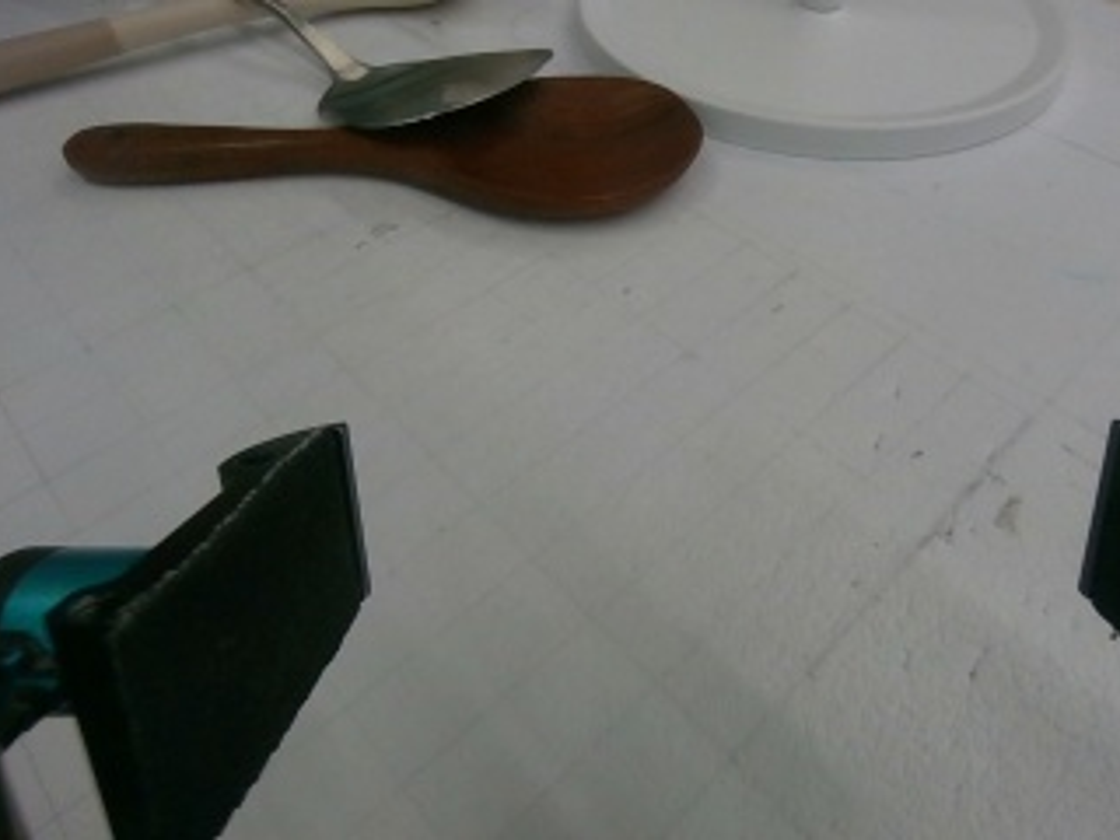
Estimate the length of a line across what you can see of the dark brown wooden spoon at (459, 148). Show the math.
Actual size ~ 20.8 cm
Opposite edges: (64, 148), (698, 148)
Size in the image = 698 - 64 = 634 px
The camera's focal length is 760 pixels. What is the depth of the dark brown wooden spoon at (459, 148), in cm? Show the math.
Distance = focal length * actual size / size in the image = 760 * 20.8 / 634 = 24.9 cm
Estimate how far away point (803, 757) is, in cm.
14.5
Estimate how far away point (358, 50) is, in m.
0.319
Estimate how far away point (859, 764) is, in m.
0.144
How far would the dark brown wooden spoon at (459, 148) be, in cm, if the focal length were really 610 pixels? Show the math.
Distance = focal length * actual size / size in the image = 610 * 20.8 / 634 = 20.0 cm
